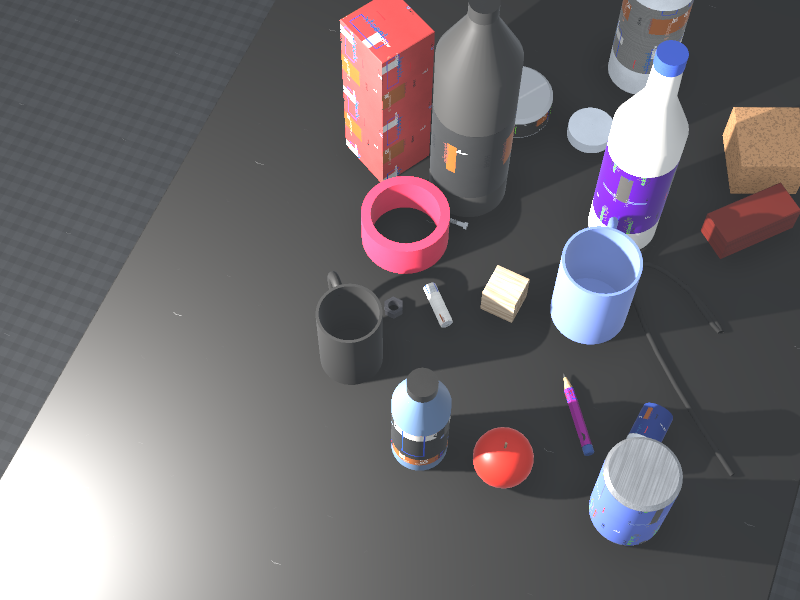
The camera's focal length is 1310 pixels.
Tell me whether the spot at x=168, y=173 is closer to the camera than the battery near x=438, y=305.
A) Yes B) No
B
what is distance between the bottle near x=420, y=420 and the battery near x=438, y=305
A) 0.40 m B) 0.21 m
B
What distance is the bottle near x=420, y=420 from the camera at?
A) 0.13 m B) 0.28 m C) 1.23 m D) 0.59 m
C
